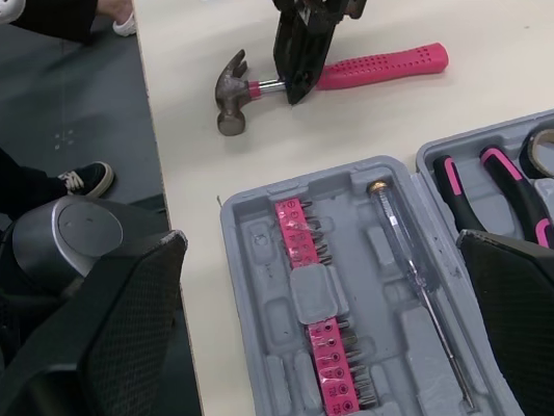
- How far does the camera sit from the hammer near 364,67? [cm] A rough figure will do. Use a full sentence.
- The z-distance from the camera to the hammer near 364,67 is 30 cm.
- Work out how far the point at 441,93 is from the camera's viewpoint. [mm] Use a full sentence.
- From where the picture was taken, the point at 441,93 is about 294 mm away.
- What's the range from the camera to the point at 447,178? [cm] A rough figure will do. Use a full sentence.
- Along the camera's viewing axis, the point at 447,178 is 24 cm out.
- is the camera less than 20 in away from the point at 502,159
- yep
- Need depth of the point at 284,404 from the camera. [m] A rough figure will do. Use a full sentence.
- The point at 284,404 sits 0.21 m from the camera.
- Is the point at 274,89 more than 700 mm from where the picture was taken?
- nope
